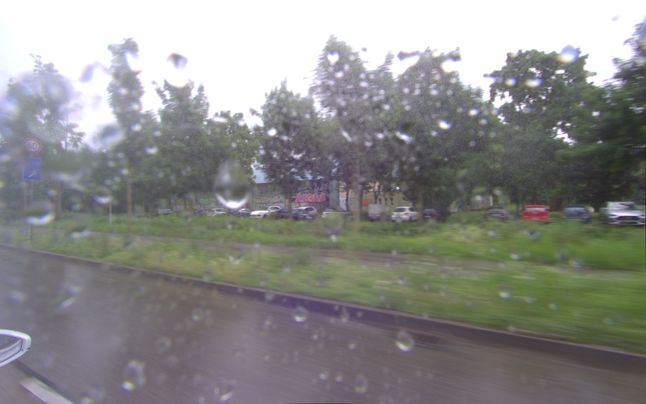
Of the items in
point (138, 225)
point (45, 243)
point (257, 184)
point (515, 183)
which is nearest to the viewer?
point (45, 243)

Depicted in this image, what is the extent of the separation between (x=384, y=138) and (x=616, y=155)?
10000 mm

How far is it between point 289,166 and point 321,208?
22922mm

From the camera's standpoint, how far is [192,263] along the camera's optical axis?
7.67 meters

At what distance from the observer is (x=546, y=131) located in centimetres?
3489

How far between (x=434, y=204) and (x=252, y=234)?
79.7 ft

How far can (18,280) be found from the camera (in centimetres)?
701

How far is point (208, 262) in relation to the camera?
308 inches

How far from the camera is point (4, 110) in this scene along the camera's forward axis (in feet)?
51.8

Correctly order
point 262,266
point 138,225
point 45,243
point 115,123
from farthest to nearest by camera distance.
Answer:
point 138,225
point 45,243
point 115,123
point 262,266

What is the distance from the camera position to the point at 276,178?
2311cm

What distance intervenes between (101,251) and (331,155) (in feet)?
26.9

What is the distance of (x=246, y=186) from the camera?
44009 millimetres

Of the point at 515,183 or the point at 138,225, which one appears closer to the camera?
the point at 138,225

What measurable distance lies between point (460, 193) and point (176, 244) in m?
30.0

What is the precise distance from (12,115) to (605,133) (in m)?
27.0

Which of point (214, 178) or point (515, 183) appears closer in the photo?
point (214, 178)

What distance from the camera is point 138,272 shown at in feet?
26.1

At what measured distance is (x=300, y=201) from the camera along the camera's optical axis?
47287mm

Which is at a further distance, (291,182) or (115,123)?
(291,182)

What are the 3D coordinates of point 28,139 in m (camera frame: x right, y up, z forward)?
(-14.12, 3.17, 15.83)

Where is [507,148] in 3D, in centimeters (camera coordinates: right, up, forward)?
(1739, 537, 3113)

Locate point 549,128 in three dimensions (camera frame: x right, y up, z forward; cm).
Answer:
(2450, 832, 3578)
